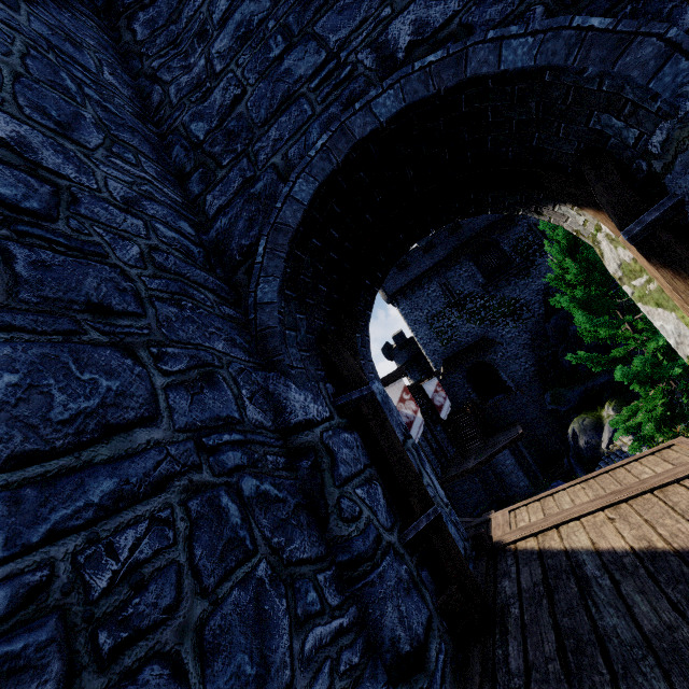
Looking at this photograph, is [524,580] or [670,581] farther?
[524,580]

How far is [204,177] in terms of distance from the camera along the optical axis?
10.8 ft

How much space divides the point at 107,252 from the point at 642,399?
43.0ft

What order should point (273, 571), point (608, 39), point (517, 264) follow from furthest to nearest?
point (517, 264) → point (608, 39) → point (273, 571)

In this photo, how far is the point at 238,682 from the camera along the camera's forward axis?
1.40 m

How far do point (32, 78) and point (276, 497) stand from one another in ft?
10.9

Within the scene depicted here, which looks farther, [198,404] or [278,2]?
[278,2]

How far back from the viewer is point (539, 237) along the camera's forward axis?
31031 millimetres

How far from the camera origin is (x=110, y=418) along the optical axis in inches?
61.2

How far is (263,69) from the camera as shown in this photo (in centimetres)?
312

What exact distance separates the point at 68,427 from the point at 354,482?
1.80 m

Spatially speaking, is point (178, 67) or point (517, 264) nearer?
point (178, 67)

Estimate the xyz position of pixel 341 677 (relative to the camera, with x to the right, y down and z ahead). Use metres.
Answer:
(-0.01, 1.75, 1.81)

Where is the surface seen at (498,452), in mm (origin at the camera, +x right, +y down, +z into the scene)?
(10286, 7204, 22938)

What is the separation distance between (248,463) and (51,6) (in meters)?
4.54

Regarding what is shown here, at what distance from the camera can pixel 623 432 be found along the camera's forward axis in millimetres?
9039

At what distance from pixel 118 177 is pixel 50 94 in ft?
2.23

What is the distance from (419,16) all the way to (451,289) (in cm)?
3292

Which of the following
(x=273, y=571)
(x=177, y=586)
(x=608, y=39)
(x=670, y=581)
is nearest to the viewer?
(x=177, y=586)

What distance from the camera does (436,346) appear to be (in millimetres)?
34062

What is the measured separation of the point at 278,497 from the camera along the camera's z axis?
2139 millimetres

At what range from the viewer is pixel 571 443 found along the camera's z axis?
22.9m

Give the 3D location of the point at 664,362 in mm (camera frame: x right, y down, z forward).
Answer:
(7692, 427, 8273)
